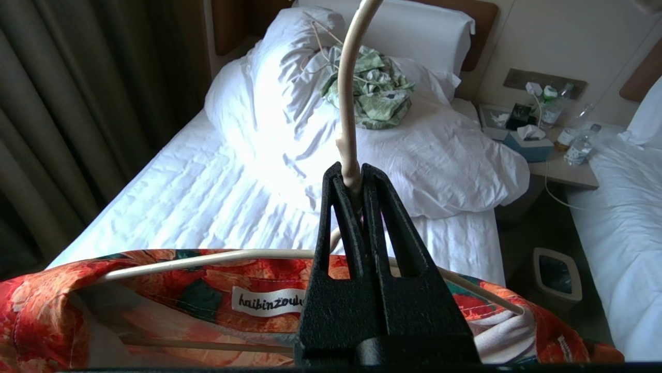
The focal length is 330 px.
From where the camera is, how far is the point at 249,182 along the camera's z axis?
3.608 feet

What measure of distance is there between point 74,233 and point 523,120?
2108mm

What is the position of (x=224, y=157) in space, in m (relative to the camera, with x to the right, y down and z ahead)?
(-0.376, -0.102, 1.172)

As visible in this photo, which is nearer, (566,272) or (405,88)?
(405,88)

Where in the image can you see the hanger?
(347, 103)

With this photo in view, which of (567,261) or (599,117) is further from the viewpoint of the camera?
(599,117)

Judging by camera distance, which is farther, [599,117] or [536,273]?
[599,117]

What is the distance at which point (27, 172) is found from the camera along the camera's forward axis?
1.265m

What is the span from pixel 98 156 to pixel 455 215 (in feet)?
5.120

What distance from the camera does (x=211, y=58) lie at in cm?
140.7

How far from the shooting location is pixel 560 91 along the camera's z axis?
1537 millimetres

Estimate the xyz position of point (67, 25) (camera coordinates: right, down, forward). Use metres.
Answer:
(-1.096, -0.665, 1.372)

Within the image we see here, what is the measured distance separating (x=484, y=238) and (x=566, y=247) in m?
0.741

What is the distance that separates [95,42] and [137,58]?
0.648ft

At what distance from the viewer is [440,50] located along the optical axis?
1.283 metres

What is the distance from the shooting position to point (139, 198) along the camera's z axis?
1.005 meters

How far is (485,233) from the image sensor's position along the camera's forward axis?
102.5 centimetres

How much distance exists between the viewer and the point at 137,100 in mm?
1772
